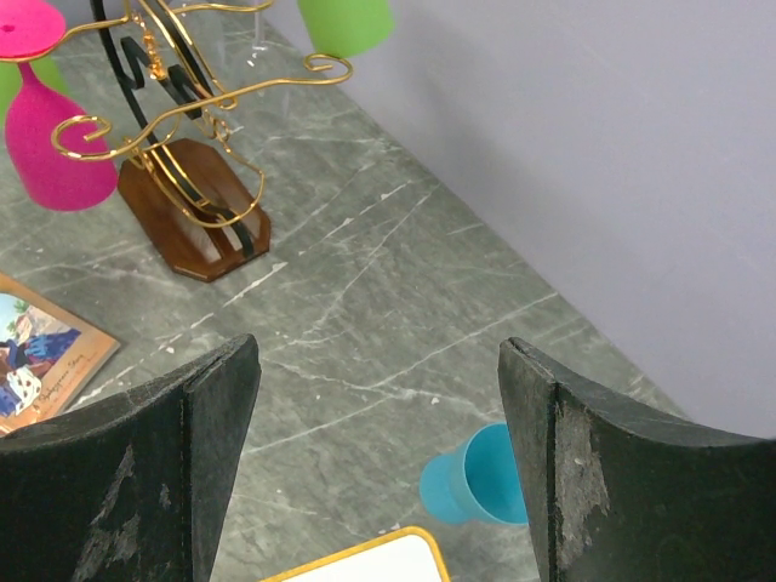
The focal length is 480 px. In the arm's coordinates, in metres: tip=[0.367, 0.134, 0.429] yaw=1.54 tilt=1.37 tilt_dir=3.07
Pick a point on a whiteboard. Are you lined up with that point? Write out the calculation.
Whiteboard: pixel (403, 557)
Spot straight below the gripper: (317, 479)
Gap right in the image: about 0.067 m
Gap up in the image: about -0.070 m
Image right, in the arm's axes = (cos(yaw), sin(yaw)) = (cos(1.54), sin(1.54)) = (0.031, 1.000)
Image up, in the arm's axes = (-sin(yaw), cos(yaw)) = (-1.000, 0.031)
Move = gap right * image right + gap up * image up = 0.067 * (0.031, 1.000) + (-0.070) * (-1.000, 0.031) = (0.072, 0.065) m
New position = tip + move = (0.367, 0.134) + (0.072, 0.065) = (0.439, 0.199) m
Distance to move = sqrt(0.072^2 + 0.065^2) = 0.097 m
Lined up (within 0.02 m)? 0.097 >= 0.02, so no
